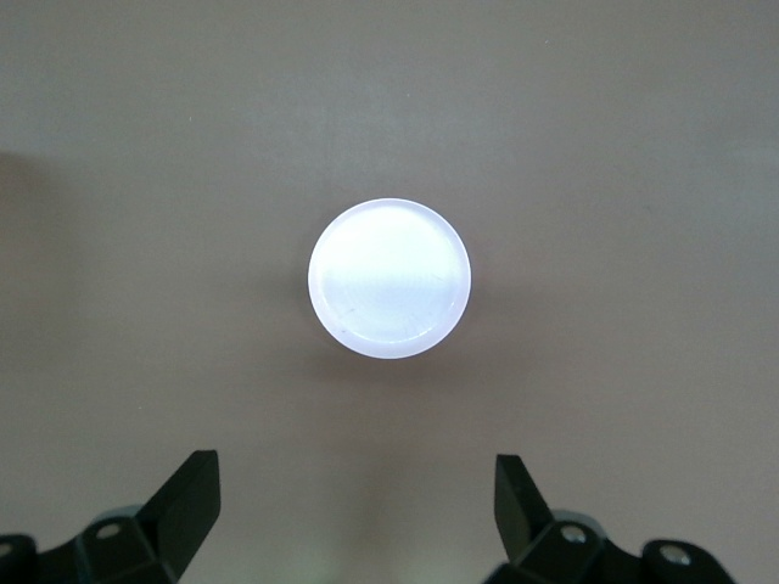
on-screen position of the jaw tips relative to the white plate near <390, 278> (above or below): Below.
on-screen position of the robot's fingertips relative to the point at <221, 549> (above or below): Above.
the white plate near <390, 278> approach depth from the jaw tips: 38.7 cm.
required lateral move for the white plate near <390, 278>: Right.
